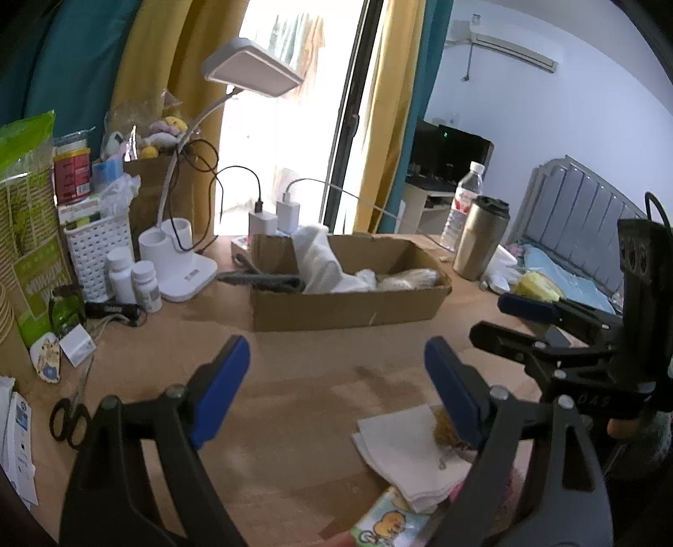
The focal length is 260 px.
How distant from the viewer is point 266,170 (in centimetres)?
178.1

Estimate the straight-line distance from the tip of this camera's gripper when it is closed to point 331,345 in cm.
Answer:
17.1

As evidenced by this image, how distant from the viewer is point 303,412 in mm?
214

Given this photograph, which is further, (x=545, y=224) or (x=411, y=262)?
(x=545, y=224)

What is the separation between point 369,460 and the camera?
7.04 inches

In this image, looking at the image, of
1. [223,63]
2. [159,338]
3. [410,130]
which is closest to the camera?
[223,63]

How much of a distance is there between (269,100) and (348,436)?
1796 mm

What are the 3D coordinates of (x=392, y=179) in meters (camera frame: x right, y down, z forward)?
(0.261, -0.421, 1.103)

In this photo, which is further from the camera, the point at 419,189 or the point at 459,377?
the point at 419,189

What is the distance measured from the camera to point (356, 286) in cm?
29.2

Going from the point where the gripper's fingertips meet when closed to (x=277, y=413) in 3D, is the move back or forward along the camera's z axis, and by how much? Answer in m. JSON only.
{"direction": "forward", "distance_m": 0.077}

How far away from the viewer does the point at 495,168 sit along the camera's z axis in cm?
170.0

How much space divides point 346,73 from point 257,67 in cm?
118.6

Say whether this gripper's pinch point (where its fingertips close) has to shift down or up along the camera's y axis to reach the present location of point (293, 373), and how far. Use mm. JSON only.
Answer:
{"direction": "down", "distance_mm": 70}

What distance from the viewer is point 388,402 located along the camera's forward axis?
0.779 ft

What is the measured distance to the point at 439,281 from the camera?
0.354 m

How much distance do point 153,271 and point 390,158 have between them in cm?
105.3

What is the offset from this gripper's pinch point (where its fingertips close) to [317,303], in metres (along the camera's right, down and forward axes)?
(-0.018, -0.002, 0.142)

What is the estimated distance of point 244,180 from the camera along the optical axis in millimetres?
1984

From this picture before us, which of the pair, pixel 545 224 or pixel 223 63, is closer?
pixel 223 63

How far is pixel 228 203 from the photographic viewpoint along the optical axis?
203.7 cm

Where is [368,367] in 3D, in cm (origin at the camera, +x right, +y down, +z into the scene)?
(3.8, 10.6, 27.4)

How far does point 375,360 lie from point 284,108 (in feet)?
5.405

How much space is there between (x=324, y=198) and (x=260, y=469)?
52.28 inches

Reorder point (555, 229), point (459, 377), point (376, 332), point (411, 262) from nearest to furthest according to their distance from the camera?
point (459, 377) → point (376, 332) → point (411, 262) → point (555, 229)

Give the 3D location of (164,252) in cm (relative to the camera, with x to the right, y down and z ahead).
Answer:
(-22.3, -2.5, 28.5)

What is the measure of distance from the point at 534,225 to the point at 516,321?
189.3cm
